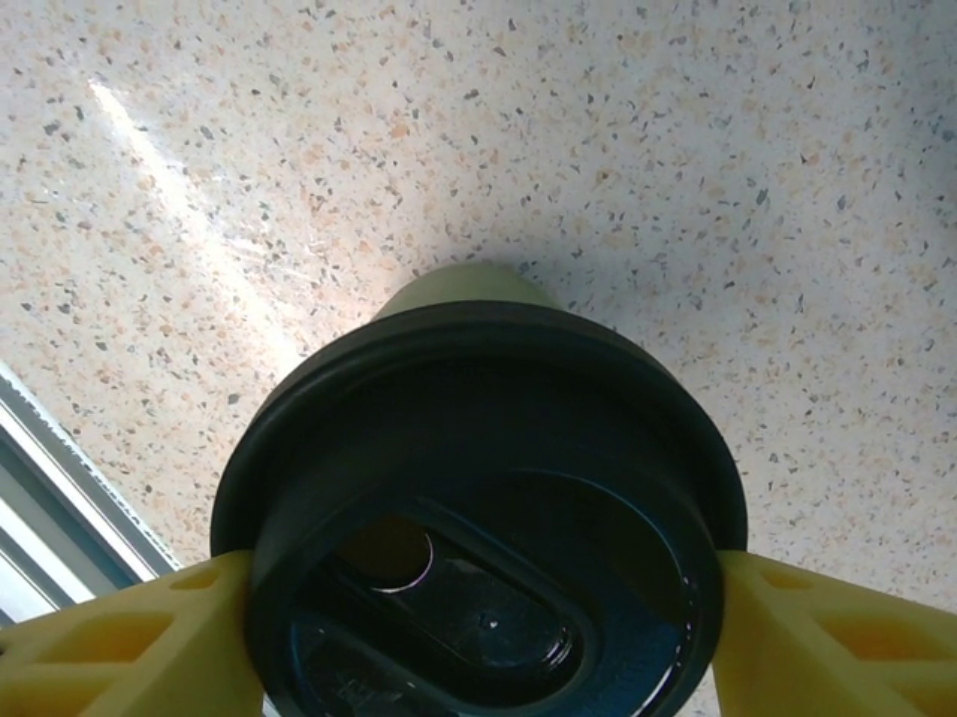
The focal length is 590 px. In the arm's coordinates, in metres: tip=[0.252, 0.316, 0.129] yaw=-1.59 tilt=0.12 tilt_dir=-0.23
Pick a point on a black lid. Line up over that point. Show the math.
Black lid: at (479, 495)
Going straight down, the gripper lands at: (489, 581)
Gap right in the picture: about -0.001 m
Gap up in the picture: about 0.020 m
Picture right, in the arm's axes = (cos(yaw), sin(yaw)) = (cos(-1.59), sin(-1.59)) = (-0.019, -1.000)
Picture up, in the arm's axes = (-sin(yaw), cos(yaw)) = (1.000, -0.019)
Move = gap right * picture right + gap up * picture up = -0.001 * (-0.019, -1.000) + 0.020 * (1.000, -0.019) = (0.020, 0.001) m
Goal = tip + move = (0.252, 0.316) + (0.020, 0.001) = (0.272, 0.317) m
Length of the move = sqrt(0.020^2 + 0.001^2) = 0.02002 m
Lined up to begin with (within 0.02 m)? 0.02002 >= 0.02, so no
